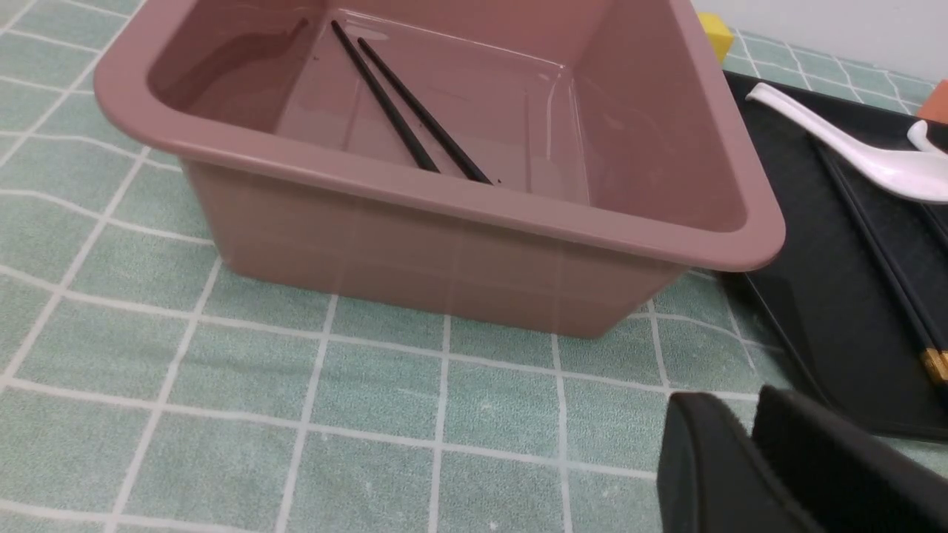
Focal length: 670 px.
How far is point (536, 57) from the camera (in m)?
0.454
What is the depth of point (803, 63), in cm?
58.4
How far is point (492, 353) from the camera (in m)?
0.275
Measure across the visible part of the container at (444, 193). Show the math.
Actual size ≈ 20.6 cm
Opposite edges: (184, 168), (763, 168)
Apparent size = 763 − 184 = 579 px
